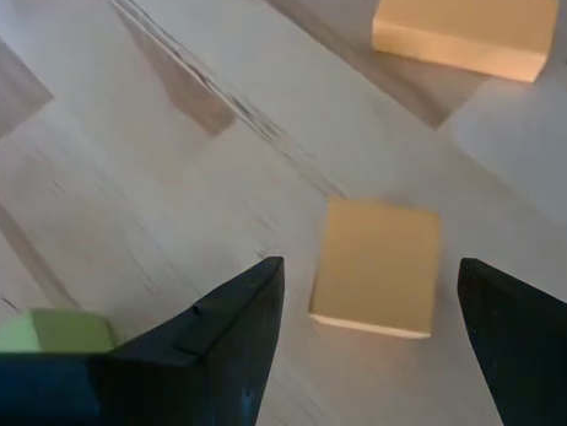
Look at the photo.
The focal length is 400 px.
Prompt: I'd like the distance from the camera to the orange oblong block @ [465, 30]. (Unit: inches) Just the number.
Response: 5.3

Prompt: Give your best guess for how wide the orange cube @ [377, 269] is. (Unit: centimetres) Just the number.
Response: 2.9

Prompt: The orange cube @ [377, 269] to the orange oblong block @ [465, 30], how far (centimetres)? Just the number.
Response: 9.2

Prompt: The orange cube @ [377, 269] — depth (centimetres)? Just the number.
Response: 9.8

